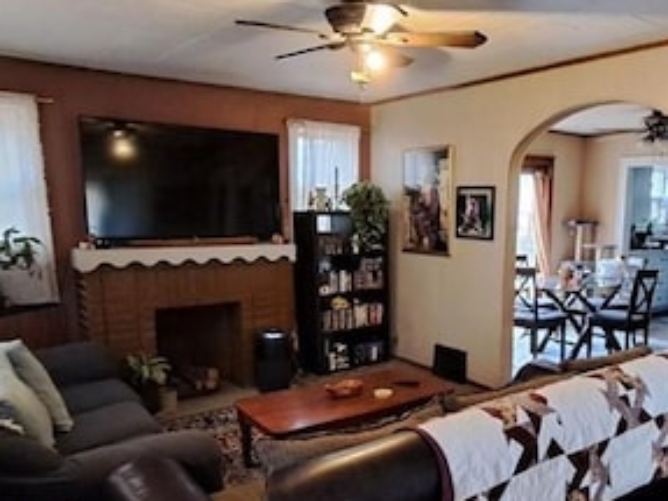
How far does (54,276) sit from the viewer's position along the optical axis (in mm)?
4624

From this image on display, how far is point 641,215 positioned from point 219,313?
18.1ft

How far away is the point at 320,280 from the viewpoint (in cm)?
525

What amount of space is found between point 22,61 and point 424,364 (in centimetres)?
369

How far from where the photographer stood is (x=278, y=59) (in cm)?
423

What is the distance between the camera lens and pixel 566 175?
7.66m

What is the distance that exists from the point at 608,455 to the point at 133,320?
367cm

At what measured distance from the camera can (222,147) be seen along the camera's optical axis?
5.04m

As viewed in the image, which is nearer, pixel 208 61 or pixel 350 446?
pixel 350 446

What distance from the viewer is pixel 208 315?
5.30 meters

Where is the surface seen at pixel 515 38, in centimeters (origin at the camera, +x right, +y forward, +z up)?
(108, 348, 121)

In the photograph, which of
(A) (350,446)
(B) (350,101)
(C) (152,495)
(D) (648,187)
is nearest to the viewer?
(A) (350,446)

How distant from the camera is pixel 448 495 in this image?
4.63 ft

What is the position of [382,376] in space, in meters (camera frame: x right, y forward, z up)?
(0.33, 3.75, -0.81)

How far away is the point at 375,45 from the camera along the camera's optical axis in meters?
2.99

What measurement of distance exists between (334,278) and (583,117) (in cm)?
332

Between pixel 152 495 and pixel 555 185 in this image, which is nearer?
pixel 152 495

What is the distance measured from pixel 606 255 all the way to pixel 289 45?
5.38 meters

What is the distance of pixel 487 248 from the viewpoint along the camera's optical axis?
4.61m

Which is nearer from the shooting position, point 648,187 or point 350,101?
point 350,101

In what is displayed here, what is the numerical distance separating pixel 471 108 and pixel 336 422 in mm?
2834

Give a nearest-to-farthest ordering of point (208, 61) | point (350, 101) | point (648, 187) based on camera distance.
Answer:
point (208, 61) < point (350, 101) < point (648, 187)

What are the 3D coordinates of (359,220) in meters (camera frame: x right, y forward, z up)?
(0.27, 5.42, 0.25)
